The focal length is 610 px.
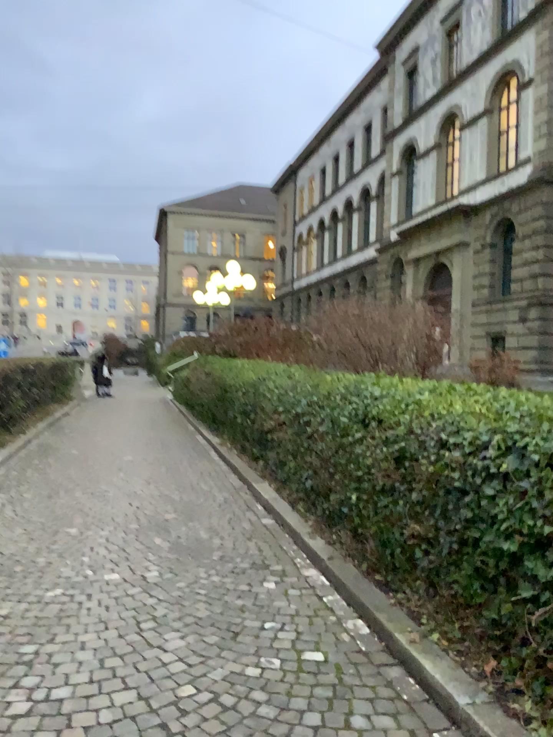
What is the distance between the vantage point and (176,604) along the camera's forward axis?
3.48 m

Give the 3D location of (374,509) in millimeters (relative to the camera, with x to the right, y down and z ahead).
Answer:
(662, 997, 4074)

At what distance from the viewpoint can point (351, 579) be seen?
376cm

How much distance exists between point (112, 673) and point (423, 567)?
170 cm

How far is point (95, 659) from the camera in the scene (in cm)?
287

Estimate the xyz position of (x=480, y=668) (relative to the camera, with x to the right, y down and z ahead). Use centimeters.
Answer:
(90, 134, 266)

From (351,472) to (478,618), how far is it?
5.64 feet

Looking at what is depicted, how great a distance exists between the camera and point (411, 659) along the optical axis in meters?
2.85

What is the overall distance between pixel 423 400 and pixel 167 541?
2199 mm

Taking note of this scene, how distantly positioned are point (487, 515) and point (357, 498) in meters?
1.57

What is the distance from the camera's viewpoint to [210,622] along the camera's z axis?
3.26 meters

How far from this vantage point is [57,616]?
3348 mm

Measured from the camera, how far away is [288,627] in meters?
3.21

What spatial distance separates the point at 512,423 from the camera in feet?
10.0

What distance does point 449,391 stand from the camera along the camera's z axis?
13.6 ft

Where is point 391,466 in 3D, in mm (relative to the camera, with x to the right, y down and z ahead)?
(751, 684, 3934)
